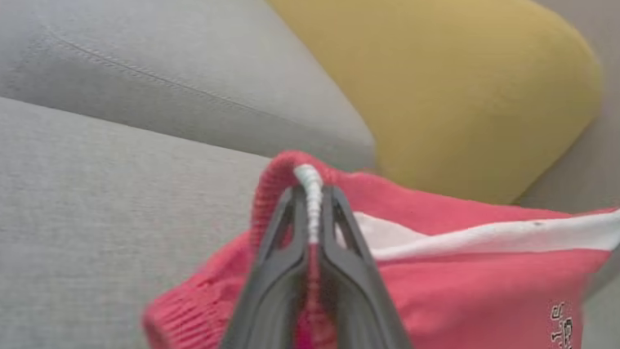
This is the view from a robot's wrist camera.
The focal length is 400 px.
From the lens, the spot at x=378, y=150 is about 76 centimeters away.
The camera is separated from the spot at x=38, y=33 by 39 centimeters.
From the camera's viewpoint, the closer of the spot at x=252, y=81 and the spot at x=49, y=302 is the spot at x=49, y=302.
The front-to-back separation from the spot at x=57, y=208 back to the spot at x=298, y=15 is 92 centimeters.
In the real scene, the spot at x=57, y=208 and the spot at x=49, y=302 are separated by 5 centimeters, point to point.
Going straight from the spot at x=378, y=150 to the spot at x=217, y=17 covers 37 centimeters.
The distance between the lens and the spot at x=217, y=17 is 62 centimeters.
